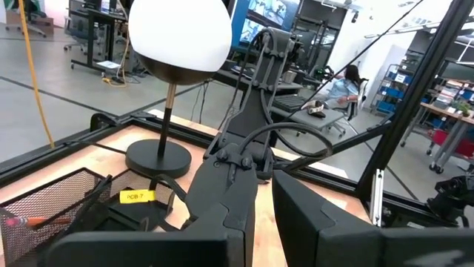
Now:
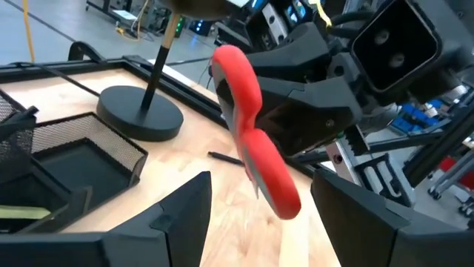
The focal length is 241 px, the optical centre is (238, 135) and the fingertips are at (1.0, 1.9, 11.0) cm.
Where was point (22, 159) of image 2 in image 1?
[104, 209]
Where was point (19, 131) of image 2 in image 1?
[102, 193]
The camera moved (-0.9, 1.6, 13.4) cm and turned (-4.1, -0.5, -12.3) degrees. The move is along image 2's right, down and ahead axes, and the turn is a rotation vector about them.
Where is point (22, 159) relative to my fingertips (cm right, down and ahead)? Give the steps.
Match in image 1: (104, 209)
Lens distortion: small
With the camera's turn undone = (104, 209) rotated by (4.1, 0.5, 12.3) degrees = (98, 161)
Shift in x = 98 - 22 = 76 px
Pixels from centre = 98 - 238 = -140 px
Depth = (focal length * move right - pixels from centre * move ahead) / shift = (241 * (-0.9) - (-140) * 13.4) / 76 = (-216.9 - (-1876)) / 76 = 1659.1 / 76 = 21.8 cm
Right of the camera: about -19.9 cm
Down from the camera: about 2.1 cm
Offset = (right, down, depth) - fingertips = (-19.9, 2.1, 21.8) - (1.0, 1.9, 11.0) = (-20.9, 0.2, 10.8) cm
Between the fingers? no
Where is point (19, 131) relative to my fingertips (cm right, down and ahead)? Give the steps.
Match in image 1: (102, 193)
Lens distortion: small
With the camera's turn undone = (102, 193) rotated by (4.1, 0.5, 12.3) degrees = (99, 145)
Shift in x = 99 - 19 = 80 px
Pixels from centre = 99 - 238 = -139 px
Depth = (focal length * move right - pixels from centre * move ahead) / shift = (241 * (-0.9) - (-139) * 13.4) / 80 = (-216.9 - (-1862.6)) / 80 = 1645.7 / 80 = 20.6 cm
Right of the camera: about -19.1 cm
Down from the camera: about -0.4 cm
Offset = (right, down, depth) - fingertips = (-19.1, -0.4, 20.6) - (1.0, 1.9, 11.0) = (-20.1, -2.3, 9.6) cm
Between the fingers? no
